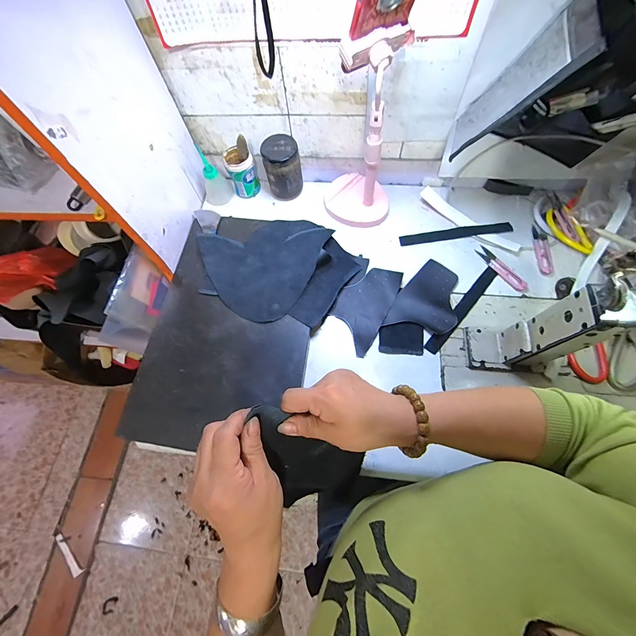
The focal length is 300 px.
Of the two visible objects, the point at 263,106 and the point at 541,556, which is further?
the point at 263,106

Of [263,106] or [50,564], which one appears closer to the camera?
[263,106]

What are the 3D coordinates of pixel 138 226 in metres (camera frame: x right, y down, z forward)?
(-0.263, -0.134, 0.444)

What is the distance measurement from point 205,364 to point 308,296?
0.193 meters

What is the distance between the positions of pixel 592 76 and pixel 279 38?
1.383 ft

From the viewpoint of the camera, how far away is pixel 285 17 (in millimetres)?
405

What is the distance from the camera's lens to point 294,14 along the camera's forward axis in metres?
0.402

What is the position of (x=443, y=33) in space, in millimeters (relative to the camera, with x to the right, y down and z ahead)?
(167, -379, 405)

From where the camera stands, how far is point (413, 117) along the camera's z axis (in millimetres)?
511

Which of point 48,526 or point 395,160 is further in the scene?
point 48,526

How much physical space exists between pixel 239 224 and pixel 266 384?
11.86 inches

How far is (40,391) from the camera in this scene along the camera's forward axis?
1.341 meters

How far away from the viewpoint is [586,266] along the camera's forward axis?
20.55 inches

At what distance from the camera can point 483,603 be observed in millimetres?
186

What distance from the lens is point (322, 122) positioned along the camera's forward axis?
1.747ft

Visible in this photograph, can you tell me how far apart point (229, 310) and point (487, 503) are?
0.415 m

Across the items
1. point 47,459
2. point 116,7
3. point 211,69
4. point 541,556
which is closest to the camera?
point 541,556

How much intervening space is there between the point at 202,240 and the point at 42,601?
1389mm

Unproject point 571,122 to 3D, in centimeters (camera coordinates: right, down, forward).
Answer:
(39.3, -30.3, 47.1)

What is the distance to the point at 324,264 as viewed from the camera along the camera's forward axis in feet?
1.699

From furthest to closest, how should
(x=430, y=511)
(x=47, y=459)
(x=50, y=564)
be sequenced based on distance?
(x=47, y=459) > (x=50, y=564) > (x=430, y=511)

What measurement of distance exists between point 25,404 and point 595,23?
198.5 centimetres

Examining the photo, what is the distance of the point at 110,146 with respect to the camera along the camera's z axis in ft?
1.273
